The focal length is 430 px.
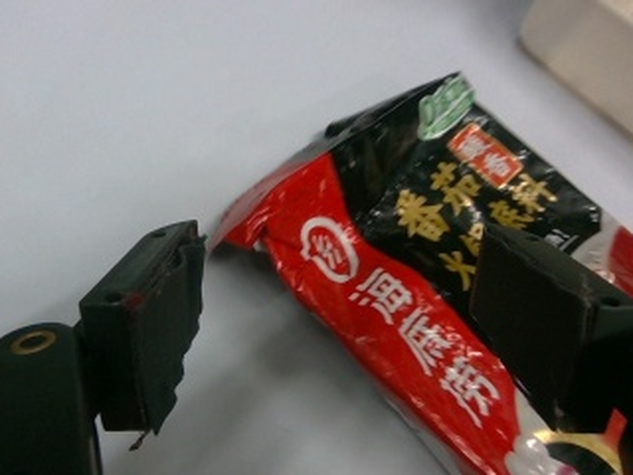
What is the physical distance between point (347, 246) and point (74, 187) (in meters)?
0.106

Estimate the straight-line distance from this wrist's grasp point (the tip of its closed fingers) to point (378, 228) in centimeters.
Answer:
6.0

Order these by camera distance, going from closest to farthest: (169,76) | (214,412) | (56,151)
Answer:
(214,412) < (56,151) < (169,76)

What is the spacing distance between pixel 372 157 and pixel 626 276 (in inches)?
4.33

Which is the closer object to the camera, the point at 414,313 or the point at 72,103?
the point at 414,313

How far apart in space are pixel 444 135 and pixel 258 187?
0.304ft

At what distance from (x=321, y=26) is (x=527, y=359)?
0.224 metres

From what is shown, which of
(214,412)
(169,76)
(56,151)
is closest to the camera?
(214,412)

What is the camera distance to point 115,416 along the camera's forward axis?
6.9 centimetres

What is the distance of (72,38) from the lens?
19.6cm

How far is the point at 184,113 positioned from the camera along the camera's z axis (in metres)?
0.192

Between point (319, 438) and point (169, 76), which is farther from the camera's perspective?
point (169, 76)

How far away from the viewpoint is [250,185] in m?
0.183

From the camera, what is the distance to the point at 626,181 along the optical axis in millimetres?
254

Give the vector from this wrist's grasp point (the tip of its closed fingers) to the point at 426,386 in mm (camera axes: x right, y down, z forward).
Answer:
(28, 38, 18)

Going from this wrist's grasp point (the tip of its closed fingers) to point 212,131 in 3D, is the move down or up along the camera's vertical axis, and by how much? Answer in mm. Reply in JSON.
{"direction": "up", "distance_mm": 55}

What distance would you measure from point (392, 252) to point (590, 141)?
0.181 metres

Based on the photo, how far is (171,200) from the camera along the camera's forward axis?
6.64 inches

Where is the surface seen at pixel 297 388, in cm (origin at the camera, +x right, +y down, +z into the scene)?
(-0.7, 5.2, 14.7)

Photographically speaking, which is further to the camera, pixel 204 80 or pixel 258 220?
pixel 204 80

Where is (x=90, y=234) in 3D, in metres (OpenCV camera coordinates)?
(-0.083, -0.001, 0.153)

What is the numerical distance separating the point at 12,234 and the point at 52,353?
4.33 inches

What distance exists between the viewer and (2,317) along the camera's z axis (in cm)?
13.2

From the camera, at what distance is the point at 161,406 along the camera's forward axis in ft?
0.245

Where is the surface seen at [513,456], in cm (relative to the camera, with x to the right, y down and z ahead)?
(5.9, 6.5, 12.9)

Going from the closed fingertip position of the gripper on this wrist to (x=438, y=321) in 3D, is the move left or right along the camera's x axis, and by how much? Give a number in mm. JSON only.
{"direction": "right", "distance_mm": 37}

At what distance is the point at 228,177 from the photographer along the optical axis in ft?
0.596
